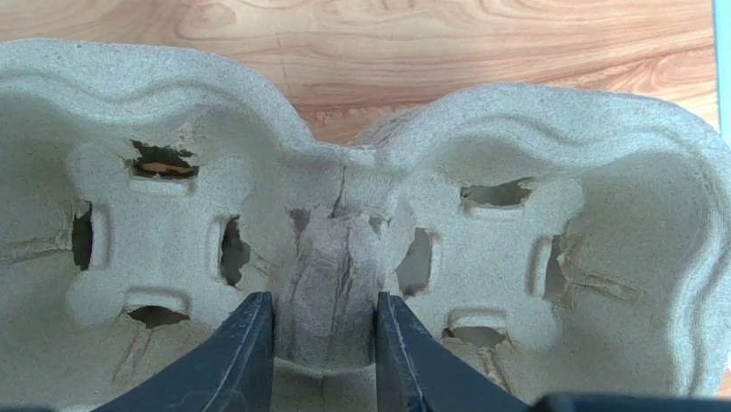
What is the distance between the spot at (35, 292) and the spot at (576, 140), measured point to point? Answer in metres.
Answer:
0.16 m.
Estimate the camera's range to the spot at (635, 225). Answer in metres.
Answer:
0.17 m.
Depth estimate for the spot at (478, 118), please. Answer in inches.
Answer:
6 in.
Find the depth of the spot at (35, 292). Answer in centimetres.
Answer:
16 cm.
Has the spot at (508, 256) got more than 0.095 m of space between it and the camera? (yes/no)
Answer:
Yes.
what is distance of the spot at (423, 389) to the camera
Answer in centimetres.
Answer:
8 cm.
